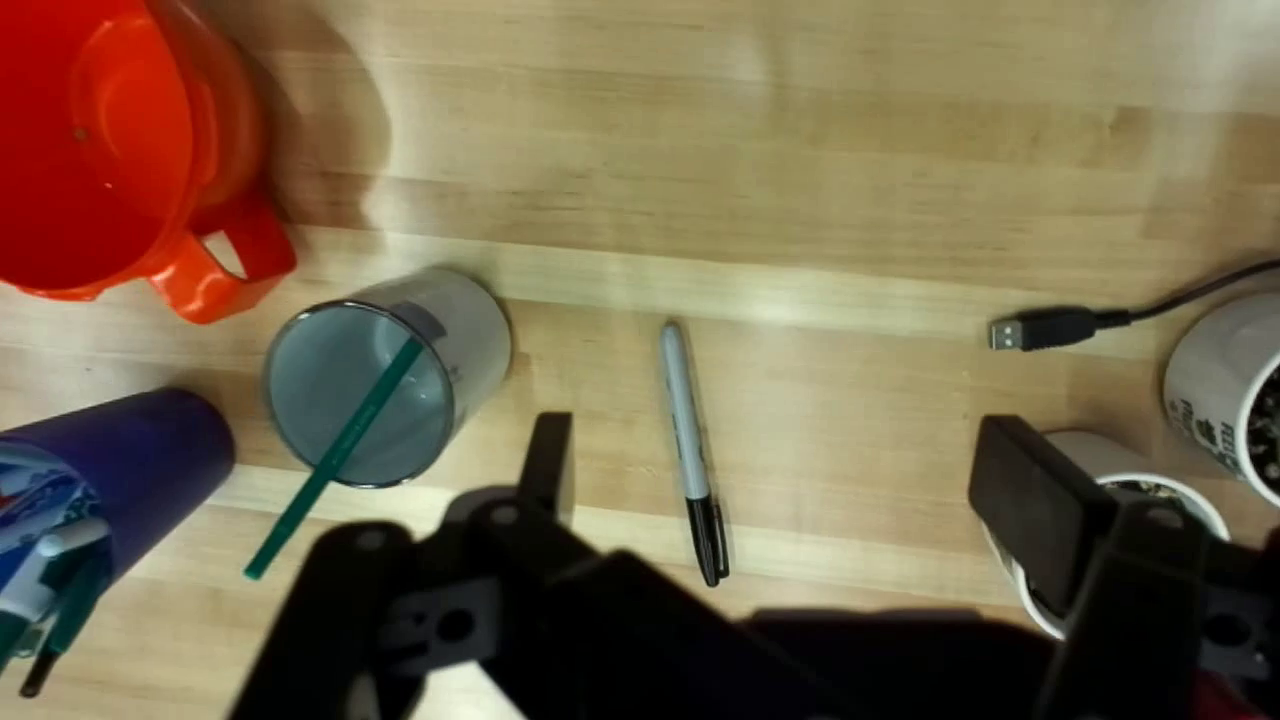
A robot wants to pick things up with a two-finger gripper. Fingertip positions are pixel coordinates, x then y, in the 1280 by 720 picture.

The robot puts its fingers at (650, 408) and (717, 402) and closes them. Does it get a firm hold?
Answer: Yes

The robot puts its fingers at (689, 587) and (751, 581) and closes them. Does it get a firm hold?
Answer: No

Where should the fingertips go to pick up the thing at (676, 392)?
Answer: [[660, 462], [725, 452]]

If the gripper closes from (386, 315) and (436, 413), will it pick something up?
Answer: No

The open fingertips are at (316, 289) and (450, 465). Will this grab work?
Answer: Yes

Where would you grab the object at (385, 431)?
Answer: [[308, 292], [446, 470]]

